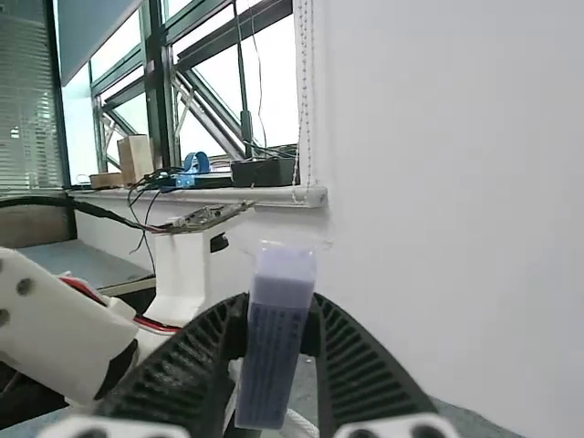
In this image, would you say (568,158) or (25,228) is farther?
(25,228)

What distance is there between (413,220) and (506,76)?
0.693 feet

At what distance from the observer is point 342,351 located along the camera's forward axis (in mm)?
101

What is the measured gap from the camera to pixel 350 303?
694mm

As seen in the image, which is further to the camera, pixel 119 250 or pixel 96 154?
pixel 96 154

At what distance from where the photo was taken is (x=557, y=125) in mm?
426

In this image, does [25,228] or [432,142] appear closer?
[432,142]

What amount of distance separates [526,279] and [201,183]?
0.941m

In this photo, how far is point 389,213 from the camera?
0.611 metres

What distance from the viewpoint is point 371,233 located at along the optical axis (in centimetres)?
64.1

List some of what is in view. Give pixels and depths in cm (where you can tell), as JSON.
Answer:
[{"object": "window", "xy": [211, 81]}, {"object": "slim purple case", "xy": [273, 365], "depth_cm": 12.7}, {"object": "paler cap", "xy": [284, 269]}, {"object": "white wall", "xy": [437, 182], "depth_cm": 54.1}]

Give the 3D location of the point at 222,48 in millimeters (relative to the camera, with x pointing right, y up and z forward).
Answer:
(-254, 555, 1341)

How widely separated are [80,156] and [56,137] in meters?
0.204

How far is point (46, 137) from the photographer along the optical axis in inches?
99.68

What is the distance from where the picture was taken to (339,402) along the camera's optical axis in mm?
85

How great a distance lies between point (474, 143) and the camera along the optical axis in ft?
1.633

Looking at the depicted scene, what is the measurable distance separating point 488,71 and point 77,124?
8.594 feet

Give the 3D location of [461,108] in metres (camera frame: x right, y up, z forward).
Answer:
(0.197, 0.137, 0.506)
